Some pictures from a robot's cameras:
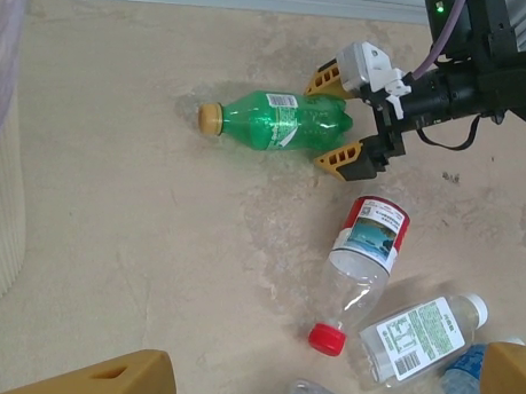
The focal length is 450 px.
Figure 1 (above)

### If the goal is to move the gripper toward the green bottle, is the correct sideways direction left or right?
left

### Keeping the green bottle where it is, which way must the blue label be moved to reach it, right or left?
left

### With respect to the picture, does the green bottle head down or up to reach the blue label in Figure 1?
down

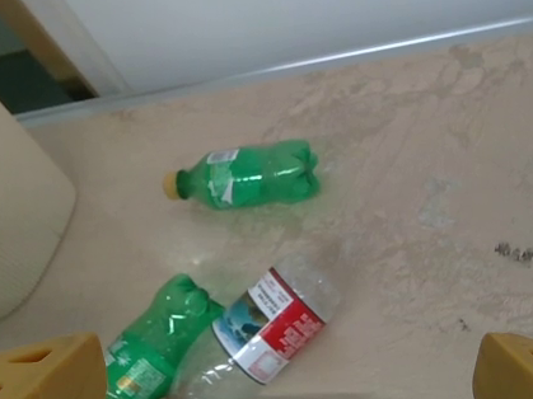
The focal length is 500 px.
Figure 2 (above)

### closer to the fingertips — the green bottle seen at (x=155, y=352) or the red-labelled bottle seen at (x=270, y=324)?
red-labelled bottle

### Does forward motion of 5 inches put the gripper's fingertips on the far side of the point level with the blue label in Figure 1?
no

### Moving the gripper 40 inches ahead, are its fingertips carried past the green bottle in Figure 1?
yes

